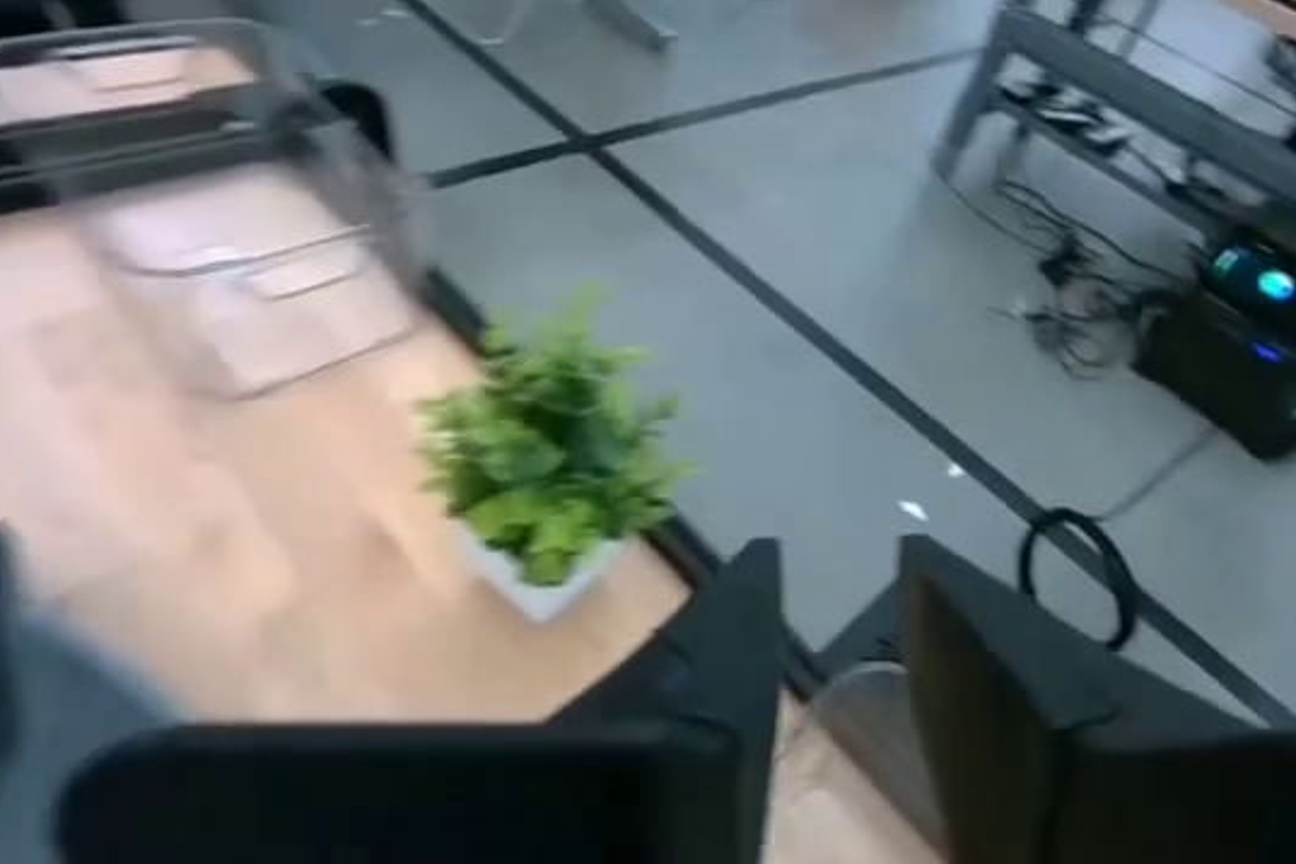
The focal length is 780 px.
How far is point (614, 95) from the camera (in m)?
2.565
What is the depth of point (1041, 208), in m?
2.719
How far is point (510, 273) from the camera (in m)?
1.878
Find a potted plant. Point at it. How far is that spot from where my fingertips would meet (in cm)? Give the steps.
Where the fingertips would meet: pixel (833, 568), depth ≈ 10.9 cm
Potted plant: pixel (553, 476), depth ≈ 33.6 cm
Forward = object depth − fingertip depth = 33.6 − 10.9 = 22.7 cm
Right of the fingertips ≈ -9.9 cm
Down from the fingertips ≈ -0.1 cm
Distance = √(forward² + right² + down²) = √(22.7² + (-9.9)² + (-0.1)²) = 24.8 cm
